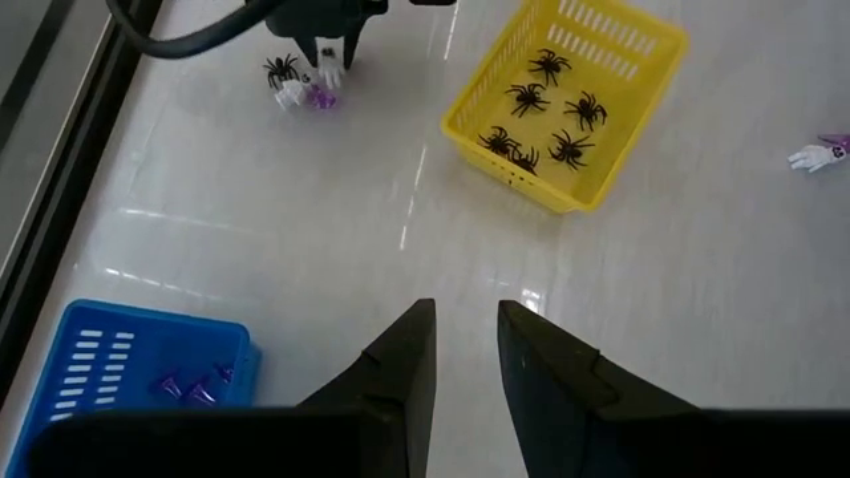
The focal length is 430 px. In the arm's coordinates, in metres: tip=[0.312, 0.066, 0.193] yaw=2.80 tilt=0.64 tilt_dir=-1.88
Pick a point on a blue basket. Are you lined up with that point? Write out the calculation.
Blue basket: pixel (125, 345)
Going straight down, the gripper lands at: (452, 351)
Gap right in the image ≈ -0.221 m
Gap up in the image ≈ 0.004 m
Image right, in the arm's axes = (cos(yaw), sin(yaw)) = (cos(2.80), sin(2.80)) = (-0.942, 0.335)
Image up, in the arm's axes = (-sin(yaw), cos(yaw)) = (-0.335, -0.942)
Move = gap right × image right + gap up × image up = -0.221 × (-0.942, 0.335) + 0.004 × (-0.335, -0.942) = (0.207, -0.078) m
Goal = tip + move = (0.312, 0.066) + (0.207, -0.078) = (0.519, -0.012) m
Length of the move = √(0.207² + (-0.078)²) = 0.221 m
Lined up (within 0.02 m)? 0.221 ≥ 0.02, so no
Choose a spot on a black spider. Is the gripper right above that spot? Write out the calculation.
Black spider: pixel (589, 108)
Going straight down, the gripper lands at: (452, 351)
Gap right in the image ≈ 0.111 m
Gap up in the image ≈ 0.184 m
Image right, in the arm's axes = (cos(yaw), sin(yaw)) = (cos(2.80), sin(2.80)) = (-0.942, 0.335)
Image up, in the arm's axes = (-sin(yaw), cos(yaw)) = (-0.335, -0.942)
Move = gap right × image right + gap up × image up = 0.111 × (-0.942, 0.335) + 0.184 × (-0.335, -0.942) = (-0.166, -0.136) m
Goal = tip + move = (0.312, 0.066) + (-0.166, -0.136) = (0.146, -0.070) m
Length of the move = √((-0.166)² + (-0.136)²) = 0.215 m
Lined up (within 0.02 m)? 0.215 ≥ 0.02, so no
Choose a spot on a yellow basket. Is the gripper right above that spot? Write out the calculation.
Yellow basket: pixel (620, 47)
Going straight down, the gripper lands at: (452, 351)
Gap right in the image ≈ 0.130 m
Gap up in the image ≈ 0.217 m
Image right, in the arm's axes = (cos(yaw), sin(yaw)) = (cos(2.80), sin(2.80)) = (-0.942, 0.335)
Image up, in the arm's axes = (-sin(yaw), cos(yaw)) = (-0.335, -0.942)
Move = gap right × image right + gap up × image up = 0.130 × (-0.942, 0.335) + 0.217 × (-0.335, -0.942) = (-0.195, -0.161) m
Goal = tip + move = (0.312, 0.066) + (-0.195, -0.161) = (0.117, -0.095) m
Length of the move = √((-0.195)² + (-0.161)²) = 0.253 m
Lined up (within 0.02 m)? 0.253 ≥ 0.02, so no
